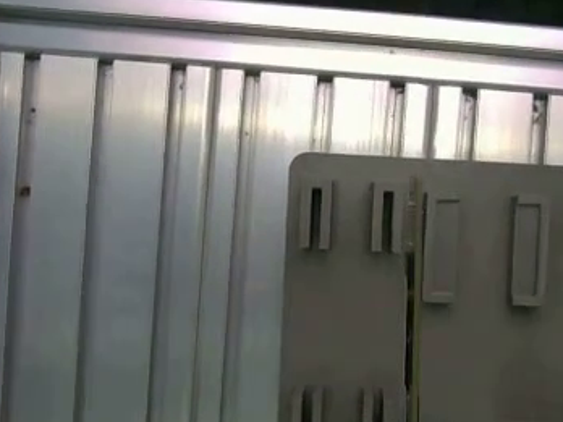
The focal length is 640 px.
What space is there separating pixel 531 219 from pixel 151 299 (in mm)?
208

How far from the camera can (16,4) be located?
363mm

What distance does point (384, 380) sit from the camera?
0.336 metres

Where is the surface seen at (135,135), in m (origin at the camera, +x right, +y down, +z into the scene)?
(-0.078, -0.041, 0.360)

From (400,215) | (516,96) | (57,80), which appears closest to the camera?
(400,215)

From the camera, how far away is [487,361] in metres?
0.332

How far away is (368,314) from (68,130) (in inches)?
7.46

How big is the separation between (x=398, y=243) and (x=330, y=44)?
0.120m

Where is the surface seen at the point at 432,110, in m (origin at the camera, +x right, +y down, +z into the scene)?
(0.083, -0.055, 0.345)

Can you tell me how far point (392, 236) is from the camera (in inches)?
12.69

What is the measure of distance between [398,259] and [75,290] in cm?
17.5

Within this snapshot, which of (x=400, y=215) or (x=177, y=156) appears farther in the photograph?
(x=177, y=156)

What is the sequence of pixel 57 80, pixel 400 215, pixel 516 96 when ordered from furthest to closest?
pixel 57 80
pixel 516 96
pixel 400 215

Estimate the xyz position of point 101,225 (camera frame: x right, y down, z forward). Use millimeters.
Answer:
(-96, 8, 363)

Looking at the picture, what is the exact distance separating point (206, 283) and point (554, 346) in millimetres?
191

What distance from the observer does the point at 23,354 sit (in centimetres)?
36.6

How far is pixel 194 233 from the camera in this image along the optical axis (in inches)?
14.05

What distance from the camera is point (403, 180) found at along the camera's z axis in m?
0.332

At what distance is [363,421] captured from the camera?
12.79 inches

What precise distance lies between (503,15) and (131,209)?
38.47 inches

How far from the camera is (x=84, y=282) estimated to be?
0.365 meters

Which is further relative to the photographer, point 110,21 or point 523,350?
point 110,21

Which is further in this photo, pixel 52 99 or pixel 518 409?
pixel 52 99
